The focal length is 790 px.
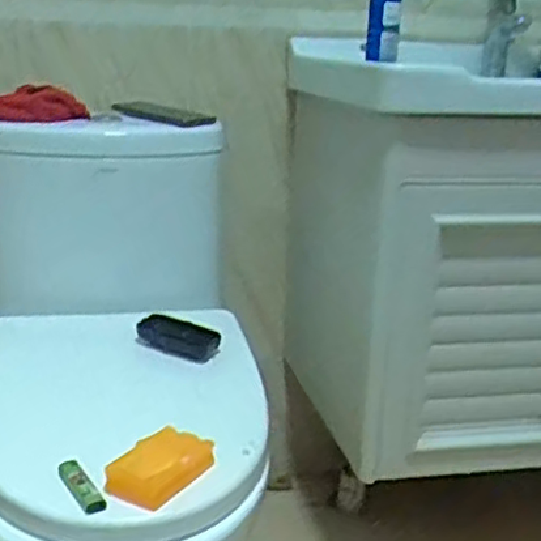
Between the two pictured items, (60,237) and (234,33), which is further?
(234,33)

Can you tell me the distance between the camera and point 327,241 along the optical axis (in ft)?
3.883

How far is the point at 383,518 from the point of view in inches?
53.76

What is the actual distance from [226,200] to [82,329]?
1.440ft

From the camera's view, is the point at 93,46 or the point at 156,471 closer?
the point at 156,471

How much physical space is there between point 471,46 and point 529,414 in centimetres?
62.4

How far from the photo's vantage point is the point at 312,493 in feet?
4.879

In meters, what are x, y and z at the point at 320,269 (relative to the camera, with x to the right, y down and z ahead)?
(0.077, -0.001, 1.214)

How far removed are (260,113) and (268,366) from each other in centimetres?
46.3

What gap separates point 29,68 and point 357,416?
75.1 centimetres

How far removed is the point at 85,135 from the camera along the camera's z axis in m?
1.074

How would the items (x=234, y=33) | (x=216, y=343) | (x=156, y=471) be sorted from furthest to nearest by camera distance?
(x=234, y=33), (x=216, y=343), (x=156, y=471)

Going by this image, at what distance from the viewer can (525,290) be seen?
3.450ft

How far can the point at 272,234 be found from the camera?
1369 millimetres

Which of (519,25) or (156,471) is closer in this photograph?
(156,471)

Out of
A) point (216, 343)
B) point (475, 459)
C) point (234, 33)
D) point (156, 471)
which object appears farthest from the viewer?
point (234, 33)

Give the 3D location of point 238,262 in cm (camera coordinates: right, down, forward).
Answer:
(-5.7, -1.5, 141.3)

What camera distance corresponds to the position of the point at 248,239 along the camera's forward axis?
138.9cm

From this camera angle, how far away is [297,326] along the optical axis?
1339 mm

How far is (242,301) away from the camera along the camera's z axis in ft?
4.724

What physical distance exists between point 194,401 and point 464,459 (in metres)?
0.424

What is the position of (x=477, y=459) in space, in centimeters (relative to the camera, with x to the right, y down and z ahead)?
(29.2, 26.7, 112.2)

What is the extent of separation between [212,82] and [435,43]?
1.325 feet
